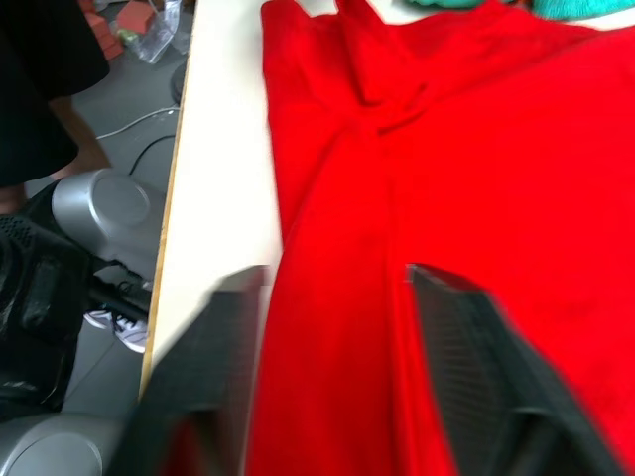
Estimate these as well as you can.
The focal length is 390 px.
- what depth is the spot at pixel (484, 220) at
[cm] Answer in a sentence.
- Seen from the camera, the spot at pixel (484, 220) lies at a depth of 20.1 cm.
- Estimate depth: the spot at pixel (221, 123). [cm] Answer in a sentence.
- The photo places the spot at pixel (221, 123) at a depth of 22.8 cm.
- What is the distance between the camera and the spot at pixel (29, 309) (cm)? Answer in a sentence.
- Looking through the camera, the spot at pixel (29, 309) is about 25.6 cm away.
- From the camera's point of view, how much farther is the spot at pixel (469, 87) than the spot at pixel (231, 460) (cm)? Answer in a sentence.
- The depth gap between the spot at pixel (231, 460) and the farther spot at pixel (469, 87) is 18.8 cm.
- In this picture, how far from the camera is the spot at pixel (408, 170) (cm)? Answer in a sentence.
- From where the picture was taken, the spot at pixel (408, 170) is about 22.0 cm away.
